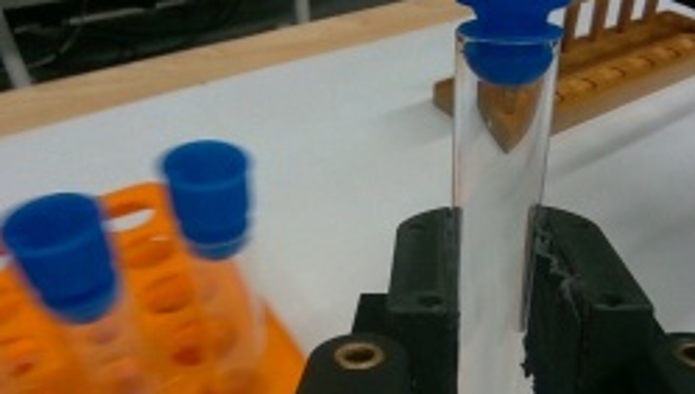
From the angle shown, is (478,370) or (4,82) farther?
(4,82)

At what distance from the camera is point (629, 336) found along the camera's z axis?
0.224 ft

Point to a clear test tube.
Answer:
(492,252)

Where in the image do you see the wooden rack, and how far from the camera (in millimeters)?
[623,32], 423 millimeters

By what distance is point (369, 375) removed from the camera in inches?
2.63

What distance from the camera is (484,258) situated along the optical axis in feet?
0.26

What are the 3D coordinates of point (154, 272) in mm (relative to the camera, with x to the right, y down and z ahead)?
(-59, 24, 197)

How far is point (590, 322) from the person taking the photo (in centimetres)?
6.9

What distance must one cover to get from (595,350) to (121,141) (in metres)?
0.32

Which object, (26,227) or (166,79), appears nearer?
(26,227)

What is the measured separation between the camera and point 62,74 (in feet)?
5.84

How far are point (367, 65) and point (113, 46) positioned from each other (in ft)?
5.55

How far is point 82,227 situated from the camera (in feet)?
0.35

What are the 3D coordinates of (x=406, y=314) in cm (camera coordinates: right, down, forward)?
(0.7, 1.5, 7.5)

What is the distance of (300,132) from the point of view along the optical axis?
0.35m

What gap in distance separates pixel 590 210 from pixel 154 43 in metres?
1.84

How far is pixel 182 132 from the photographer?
0.35m

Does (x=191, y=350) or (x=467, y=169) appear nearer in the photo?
(x=467, y=169)
